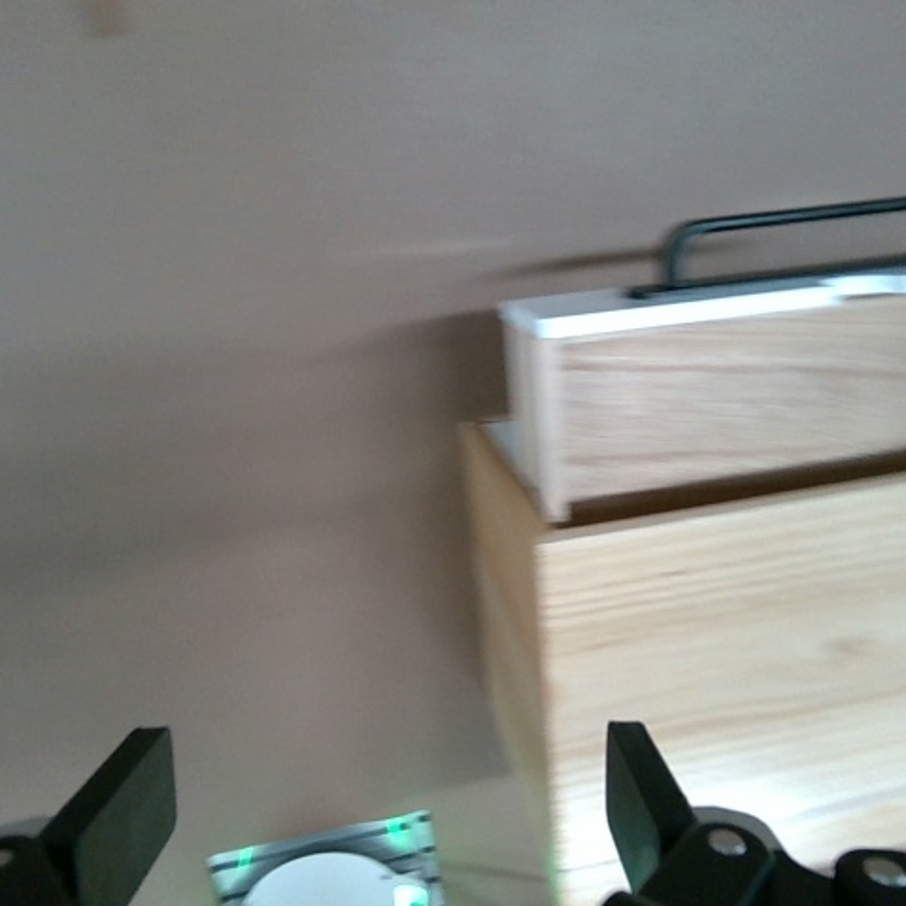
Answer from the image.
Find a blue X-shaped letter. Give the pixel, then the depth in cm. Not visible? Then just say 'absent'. absent
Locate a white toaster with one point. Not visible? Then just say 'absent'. absent
